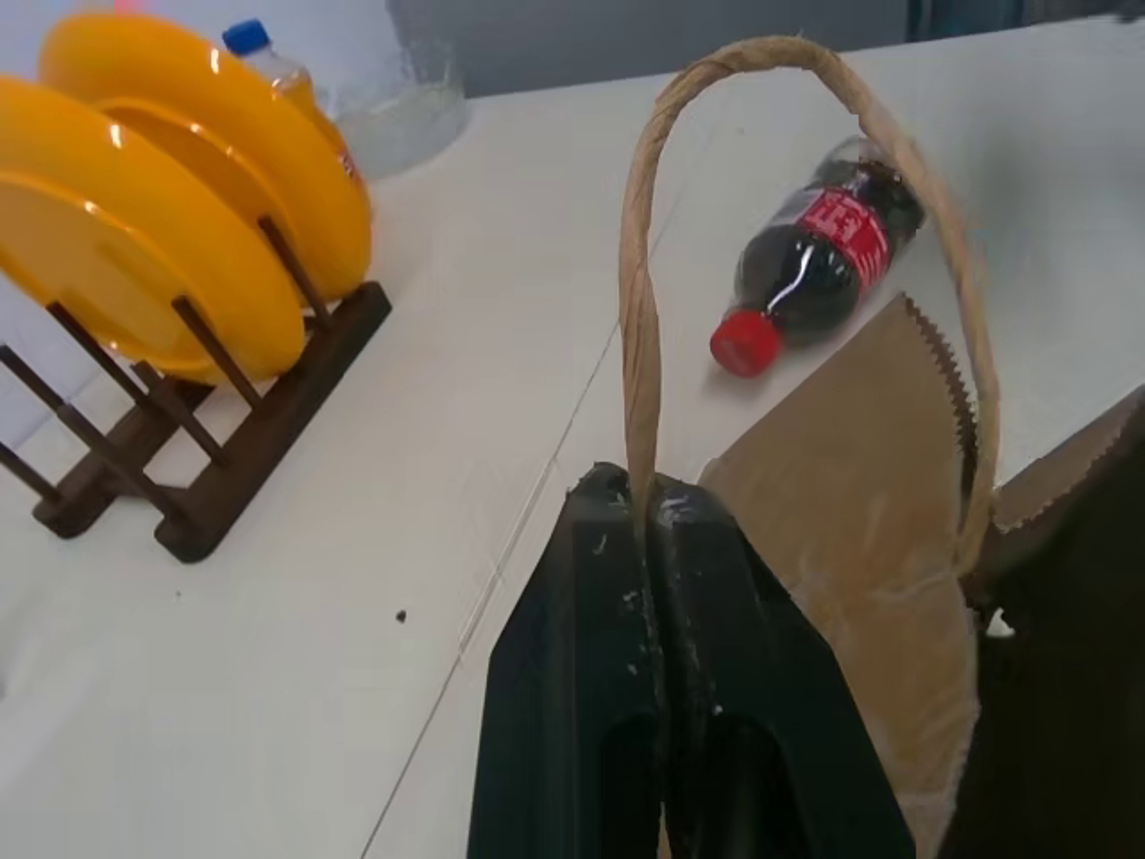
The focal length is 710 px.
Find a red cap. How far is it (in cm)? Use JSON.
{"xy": [745, 340], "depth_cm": 31.7}
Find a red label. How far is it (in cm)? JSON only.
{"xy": [836, 215], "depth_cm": 32.0}
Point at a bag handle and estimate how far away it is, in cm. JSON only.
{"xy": [641, 326], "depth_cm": 9.2}
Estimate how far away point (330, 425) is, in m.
0.403
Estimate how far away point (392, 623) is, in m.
0.304
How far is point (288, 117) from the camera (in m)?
0.336
